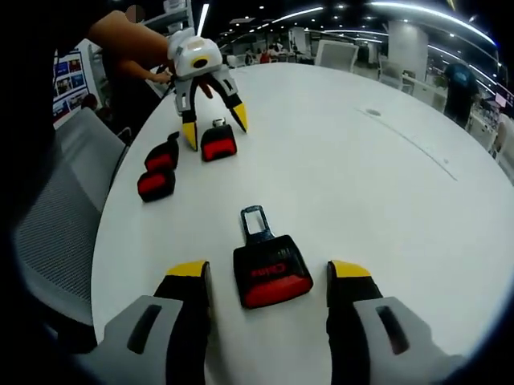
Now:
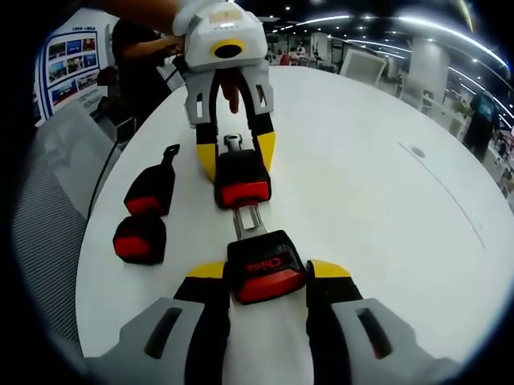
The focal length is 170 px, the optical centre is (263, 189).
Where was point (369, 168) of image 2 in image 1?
[323, 126]
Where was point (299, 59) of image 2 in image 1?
[279, 56]
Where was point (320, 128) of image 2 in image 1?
[286, 107]
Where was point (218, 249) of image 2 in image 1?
[211, 180]
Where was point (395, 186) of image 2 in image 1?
[345, 134]
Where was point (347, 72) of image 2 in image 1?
[321, 62]
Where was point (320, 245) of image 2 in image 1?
[279, 169]
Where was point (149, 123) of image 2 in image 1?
[148, 125]
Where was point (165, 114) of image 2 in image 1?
[161, 116]
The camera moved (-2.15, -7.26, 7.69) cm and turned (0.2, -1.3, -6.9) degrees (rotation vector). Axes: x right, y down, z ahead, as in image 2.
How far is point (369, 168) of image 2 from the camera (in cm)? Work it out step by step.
Same point in image 1: (323, 126)
Lens distortion: too large to triangulate
Depth by eye ≈ 20.8 cm
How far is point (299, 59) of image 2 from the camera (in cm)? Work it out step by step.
Same point in image 1: (279, 56)
Lens distortion: too large to triangulate
Depth by eye ≈ 424.3 cm
